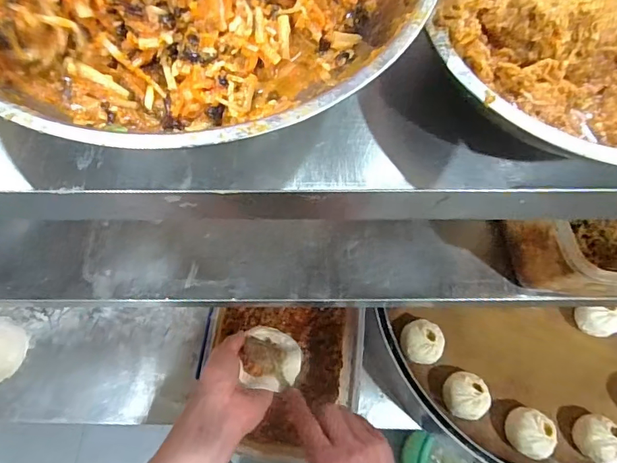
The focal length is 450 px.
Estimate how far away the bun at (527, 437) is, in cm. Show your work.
Edge pixels: (531, 407), (531, 459)
True size ~ 6.8 cm
Apparent size = 459 - 407 = 52 px
Distance = focal length * true size / apparent size = 450 * 6.8 / 52 = 58.8 cm
